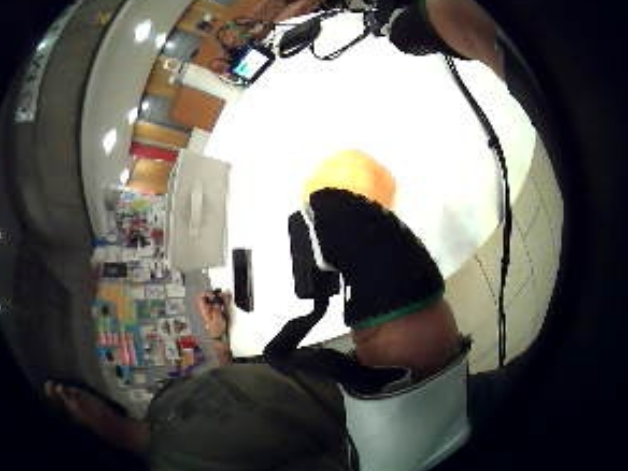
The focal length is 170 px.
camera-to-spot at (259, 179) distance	37cm
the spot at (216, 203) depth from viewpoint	42cm
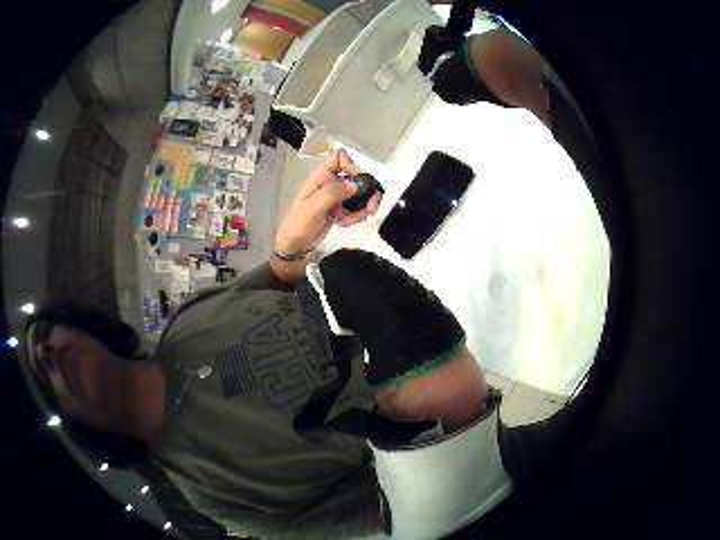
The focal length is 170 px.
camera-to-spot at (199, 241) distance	190cm
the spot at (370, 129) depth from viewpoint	20cm
